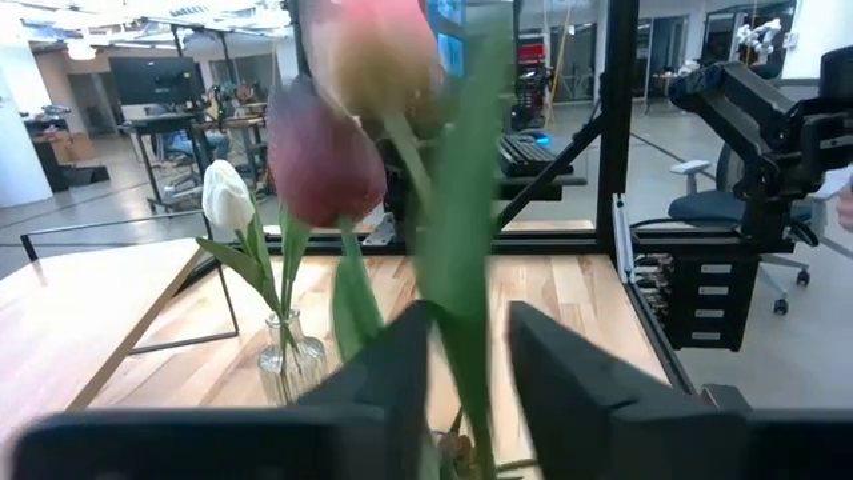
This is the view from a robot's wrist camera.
Input: If an object at the centre and the vase were listed from left to right, would the vase be listed after or before the centre object?
Output: before
Input: If both were the same real size, which would look smaller in the photo: the vase or the maroon tulip at [327, 171]?
Output: the vase
Input: Suppose a toy car drives from the white tulip at [227, 200] straight to the photo's left side. Does it have to cross the middle of the photo?
Output: no
Input: Would the vase need a longer hook than the maroon tulip at [327, 171] to pull it in to the camera?
Output: yes
Input: If a rail moved the gripper sideways until it reached the vase, would it carry the gripper right or left in the camera image?
Output: left
